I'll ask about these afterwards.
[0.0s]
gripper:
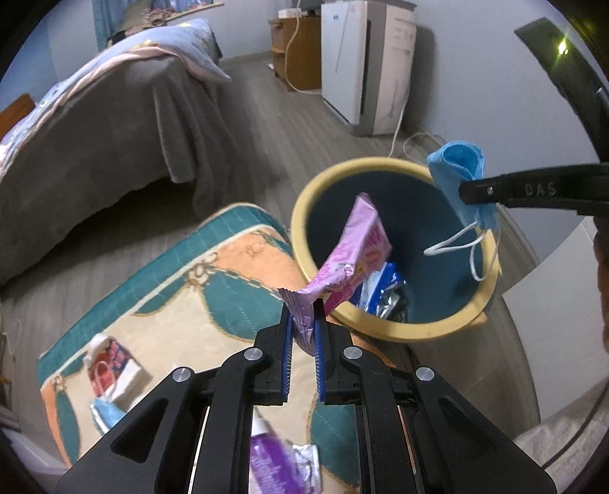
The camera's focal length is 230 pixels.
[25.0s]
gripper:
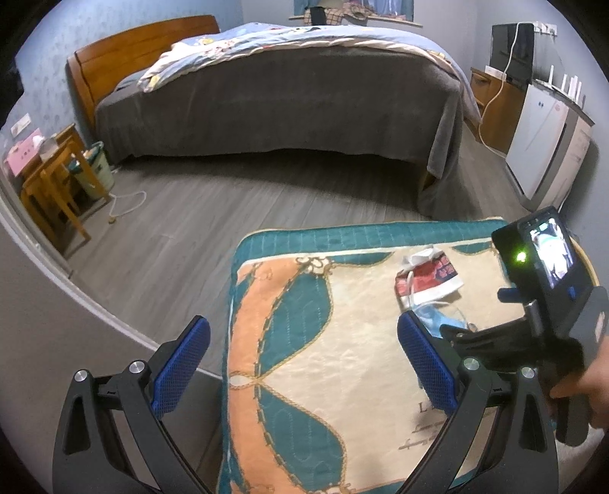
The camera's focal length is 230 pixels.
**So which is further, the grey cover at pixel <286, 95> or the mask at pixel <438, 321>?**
Comparing the mask at pixel <438, 321> and the grey cover at pixel <286, 95>, the more distant object is the grey cover.

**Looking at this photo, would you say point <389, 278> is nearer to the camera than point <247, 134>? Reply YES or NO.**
YES

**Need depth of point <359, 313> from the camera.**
The camera's distance to point <359, 313> comes out to 10.8 inches.

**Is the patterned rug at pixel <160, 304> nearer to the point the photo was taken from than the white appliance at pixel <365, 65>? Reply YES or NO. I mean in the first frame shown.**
YES

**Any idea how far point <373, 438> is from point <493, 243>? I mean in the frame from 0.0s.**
distance from point <373, 438> to point <493, 243> is roughly 11.3 inches

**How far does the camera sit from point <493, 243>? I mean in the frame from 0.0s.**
Seen from the camera, point <493, 243> lies at a depth of 8.7 inches.

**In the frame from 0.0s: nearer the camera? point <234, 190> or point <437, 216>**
In the comparison between point <234, 190> and point <437, 216>, the closer to the camera is point <437, 216>.

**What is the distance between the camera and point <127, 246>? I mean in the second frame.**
The camera is separated from point <127, 246> by 27.2 inches.

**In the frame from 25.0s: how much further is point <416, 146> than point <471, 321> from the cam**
The difference in camera distance, point <416, 146> minus point <471, 321>, is 13.0 inches.

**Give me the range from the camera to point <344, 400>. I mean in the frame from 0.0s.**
Point <344, 400> appears at a camera distance of 2.6 inches.

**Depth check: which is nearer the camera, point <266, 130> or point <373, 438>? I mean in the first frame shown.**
From the camera's viewpoint, the closer of point <266, 130> and point <373, 438> is point <373, 438>.

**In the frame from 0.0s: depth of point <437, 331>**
Measured from the camera, point <437, 331> is 7.0 inches away.

